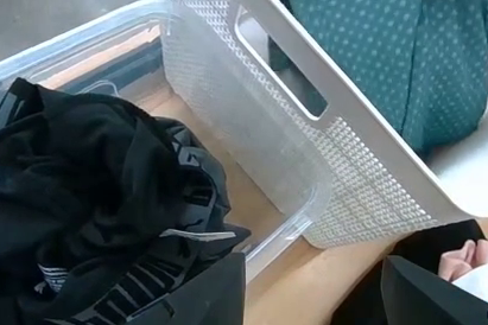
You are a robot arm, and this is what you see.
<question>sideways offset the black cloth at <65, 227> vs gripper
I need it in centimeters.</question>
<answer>For the black cloth at <65, 227>: 12.5cm left.</answer>
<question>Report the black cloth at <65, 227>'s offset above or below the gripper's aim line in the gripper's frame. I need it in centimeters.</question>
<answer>Go 2.1cm down.</answer>
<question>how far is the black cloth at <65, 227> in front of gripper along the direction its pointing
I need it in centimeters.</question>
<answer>That'd be 9.1cm.</answer>
